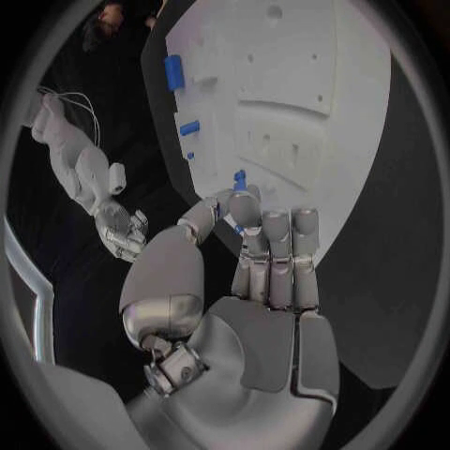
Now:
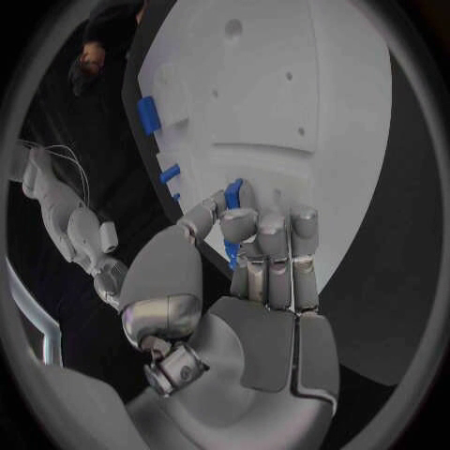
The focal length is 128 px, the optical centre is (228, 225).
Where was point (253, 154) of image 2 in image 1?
[276, 114]
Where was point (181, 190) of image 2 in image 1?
[196, 148]
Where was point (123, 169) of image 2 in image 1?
[132, 132]
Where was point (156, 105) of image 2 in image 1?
[183, 64]
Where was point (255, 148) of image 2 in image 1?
[279, 109]
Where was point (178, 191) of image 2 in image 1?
[193, 150]
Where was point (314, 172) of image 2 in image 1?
[327, 135]
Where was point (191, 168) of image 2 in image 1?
[212, 124]
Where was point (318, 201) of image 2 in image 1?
[328, 161]
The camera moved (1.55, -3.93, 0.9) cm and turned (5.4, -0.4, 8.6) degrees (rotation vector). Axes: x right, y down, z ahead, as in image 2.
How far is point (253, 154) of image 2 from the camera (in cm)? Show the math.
Match in image 1: (276, 114)
Lens distortion: too large to triangulate
Depth by eye ≈ 11.5 cm
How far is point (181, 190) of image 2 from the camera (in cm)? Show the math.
Match in image 1: (196, 148)
Lens distortion: too large to triangulate
Depth by eye ≈ 25.7 cm
